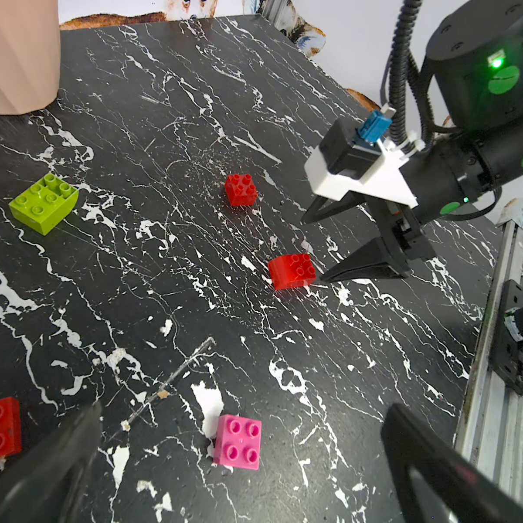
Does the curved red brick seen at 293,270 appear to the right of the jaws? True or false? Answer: True.
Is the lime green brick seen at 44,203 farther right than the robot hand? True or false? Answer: False.
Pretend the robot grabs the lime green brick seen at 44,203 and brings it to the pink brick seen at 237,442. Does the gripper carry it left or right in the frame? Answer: right
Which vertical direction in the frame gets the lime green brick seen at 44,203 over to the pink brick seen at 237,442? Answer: down
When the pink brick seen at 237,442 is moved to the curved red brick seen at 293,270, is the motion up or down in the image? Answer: up
